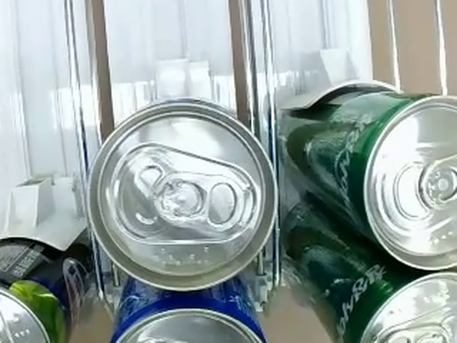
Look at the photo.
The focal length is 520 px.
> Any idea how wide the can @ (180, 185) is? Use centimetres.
5.0 centimetres.
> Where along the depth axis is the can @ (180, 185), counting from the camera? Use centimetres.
13.6 centimetres.
